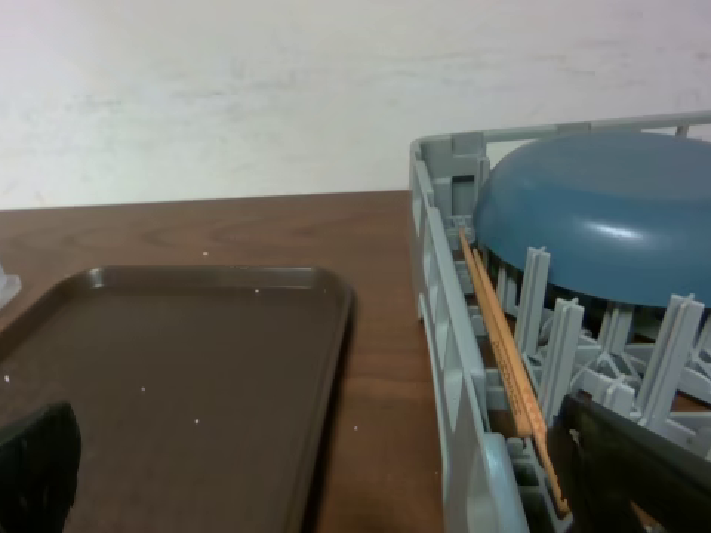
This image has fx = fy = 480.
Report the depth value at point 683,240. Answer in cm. 27.7 centimetres.
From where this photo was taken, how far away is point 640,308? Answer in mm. 315 millimetres.
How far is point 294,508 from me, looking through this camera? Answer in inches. 9.9 inches.
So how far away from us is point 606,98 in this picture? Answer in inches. 21.6 inches.
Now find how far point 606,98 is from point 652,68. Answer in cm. 4.7 centimetres.
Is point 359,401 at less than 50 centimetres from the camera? Yep.
